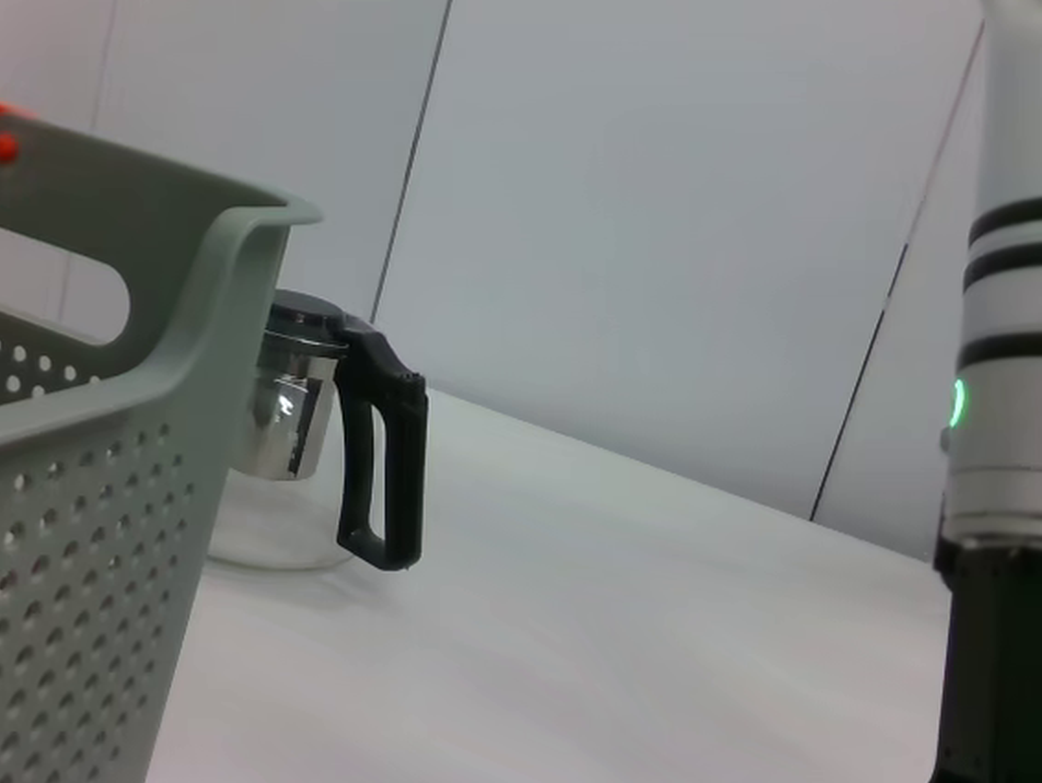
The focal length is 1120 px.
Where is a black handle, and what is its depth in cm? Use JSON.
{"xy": [372, 376], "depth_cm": 49.8}
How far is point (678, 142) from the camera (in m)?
0.841
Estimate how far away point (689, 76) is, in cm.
83.0
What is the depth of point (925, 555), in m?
0.841
